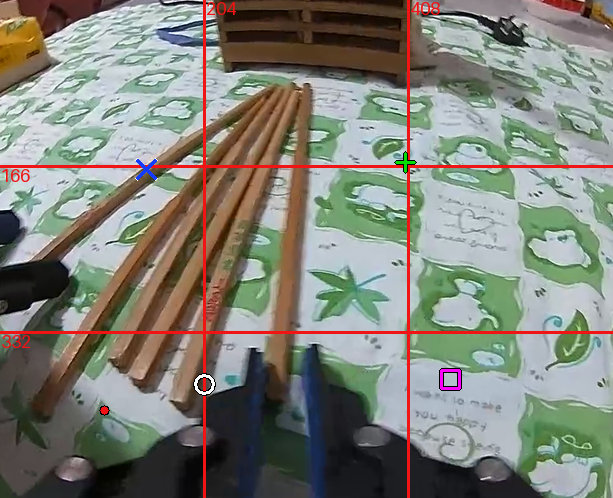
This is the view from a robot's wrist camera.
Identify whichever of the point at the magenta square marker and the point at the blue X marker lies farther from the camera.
The point at the blue X marker.
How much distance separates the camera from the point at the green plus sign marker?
19.6 cm.
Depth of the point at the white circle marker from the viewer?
12.2 cm.
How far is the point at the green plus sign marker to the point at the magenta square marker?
11.5 cm.
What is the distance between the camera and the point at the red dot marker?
11.3 cm.
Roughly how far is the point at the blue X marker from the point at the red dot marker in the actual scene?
13.0 cm.
